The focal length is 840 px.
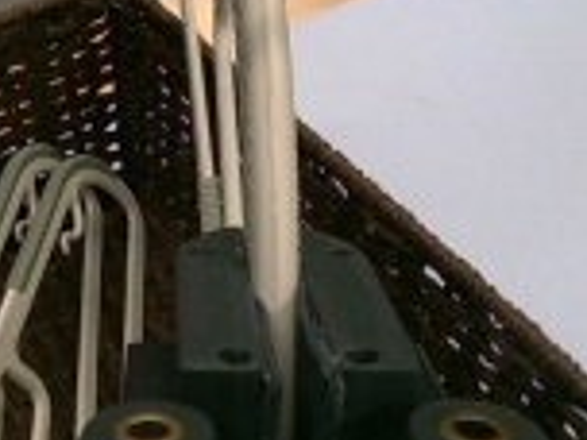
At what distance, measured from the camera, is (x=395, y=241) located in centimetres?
25.5

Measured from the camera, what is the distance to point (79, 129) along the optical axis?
36.3cm

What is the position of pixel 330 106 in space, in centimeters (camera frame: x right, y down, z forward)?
(1.8, -6.3, 47.2)

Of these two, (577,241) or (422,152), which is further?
(422,152)

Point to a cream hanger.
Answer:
[268, 117]

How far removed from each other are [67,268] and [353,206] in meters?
0.160

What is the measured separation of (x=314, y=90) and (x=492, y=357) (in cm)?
26.5

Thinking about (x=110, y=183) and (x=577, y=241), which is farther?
(x=577, y=241)

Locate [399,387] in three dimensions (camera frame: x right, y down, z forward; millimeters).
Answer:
(10, 16, 80)

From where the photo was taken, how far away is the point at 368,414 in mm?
79

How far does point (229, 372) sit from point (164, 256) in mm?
306

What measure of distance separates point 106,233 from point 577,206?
0.767 feet

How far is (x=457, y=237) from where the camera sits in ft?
1.361

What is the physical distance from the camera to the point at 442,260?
0.798ft

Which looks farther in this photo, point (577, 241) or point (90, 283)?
point (577, 241)

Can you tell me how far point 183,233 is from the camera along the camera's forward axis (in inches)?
15.02

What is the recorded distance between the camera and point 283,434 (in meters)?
0.087

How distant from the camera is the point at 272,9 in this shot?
3.63 inches
